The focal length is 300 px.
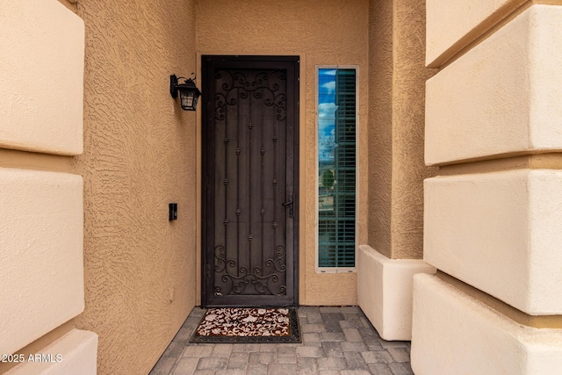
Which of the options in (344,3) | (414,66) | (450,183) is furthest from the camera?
(344,3)

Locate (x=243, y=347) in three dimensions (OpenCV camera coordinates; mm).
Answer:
(-336, 1437, 2693)

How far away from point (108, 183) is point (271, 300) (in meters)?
2.49

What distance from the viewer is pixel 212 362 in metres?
2.47

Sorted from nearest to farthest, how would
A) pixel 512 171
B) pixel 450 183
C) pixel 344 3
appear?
pixel 512 171 → pixel 450 183 → pixel 344 3

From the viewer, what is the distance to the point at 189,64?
3.33 metres

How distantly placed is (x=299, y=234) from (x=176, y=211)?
1.49 meters

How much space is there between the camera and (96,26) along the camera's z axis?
1.59 metres

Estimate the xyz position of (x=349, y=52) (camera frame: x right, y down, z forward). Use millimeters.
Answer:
(819, -1627, 3604)

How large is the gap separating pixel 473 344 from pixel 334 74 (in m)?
3.06

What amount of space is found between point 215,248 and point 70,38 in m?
2.73

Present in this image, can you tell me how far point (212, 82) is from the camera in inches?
142

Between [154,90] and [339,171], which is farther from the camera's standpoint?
[339,171]

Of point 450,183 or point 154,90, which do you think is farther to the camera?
point 154,90

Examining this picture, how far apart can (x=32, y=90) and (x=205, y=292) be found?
9.69 ft

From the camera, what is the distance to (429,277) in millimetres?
2070

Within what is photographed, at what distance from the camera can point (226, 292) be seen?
3617 mm

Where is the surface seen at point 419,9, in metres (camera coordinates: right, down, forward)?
(1.27, -1.64, 2.76)

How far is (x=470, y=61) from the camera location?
160cm

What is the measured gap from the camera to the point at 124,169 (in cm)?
188

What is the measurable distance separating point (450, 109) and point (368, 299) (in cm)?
217

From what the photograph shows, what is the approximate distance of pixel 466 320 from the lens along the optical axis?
1.57 meters

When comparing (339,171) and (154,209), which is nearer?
(154,209)
